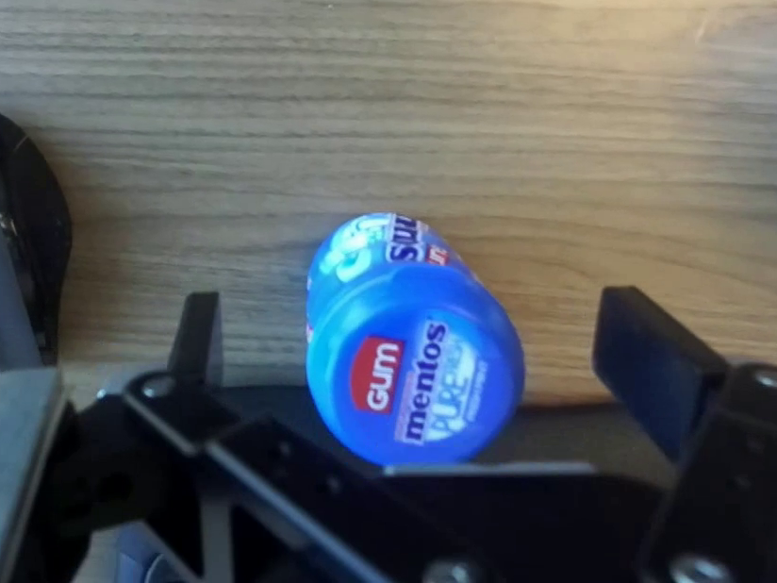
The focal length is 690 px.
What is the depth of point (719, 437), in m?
0.094
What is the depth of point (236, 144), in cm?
26.5
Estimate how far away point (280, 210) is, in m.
0.269
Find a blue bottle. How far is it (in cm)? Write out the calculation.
Position in the image: (415, 348)
Endpoints: (308, 339), (519, 339)
Apparent size = 519 - 308 = 211 px
Real size ≈ 5.1 cm
Distance = focal length * real size / apparent size = 690 * 5.1 / 211 = 16.7 cm
